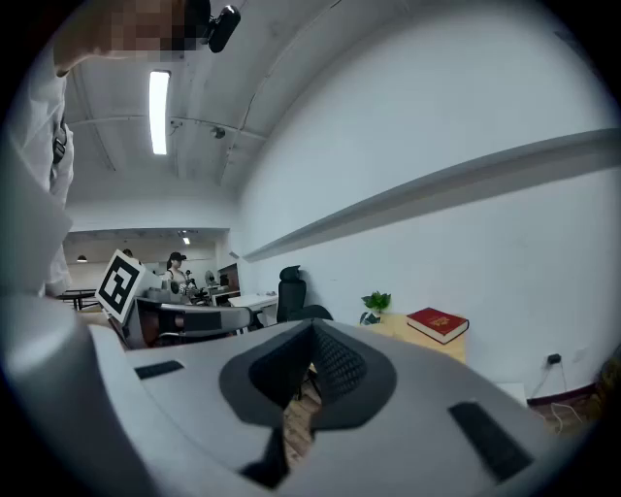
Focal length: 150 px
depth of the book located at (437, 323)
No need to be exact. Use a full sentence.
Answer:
The camera is separated from the book located at (437, 323) by 52 centimeters.
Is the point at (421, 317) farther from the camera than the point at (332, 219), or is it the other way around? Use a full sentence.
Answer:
From the camera's viewpoint, the farther of the point at (421, 317) and the point at (332, 219) is the point at (332, 219).
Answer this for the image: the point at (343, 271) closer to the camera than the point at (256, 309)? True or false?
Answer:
True
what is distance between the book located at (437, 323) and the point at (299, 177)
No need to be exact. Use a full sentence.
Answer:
The actual distance between the book located at (437, 323) and the point at (299, 177) is close to 151 centimeters.
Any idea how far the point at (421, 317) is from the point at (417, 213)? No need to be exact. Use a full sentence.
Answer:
Measured point to point, the point at (421, 317) and the point at (417, 213) are 59 centimeters apart.
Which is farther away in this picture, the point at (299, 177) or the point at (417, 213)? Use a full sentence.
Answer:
For the point at (299, 177) versus the point at (417, 213), the deeper object is the point at (299, 177).
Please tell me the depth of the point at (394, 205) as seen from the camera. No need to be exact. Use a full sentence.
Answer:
Measured from the camera, the point at (394, 205) is 85 centimeters away.
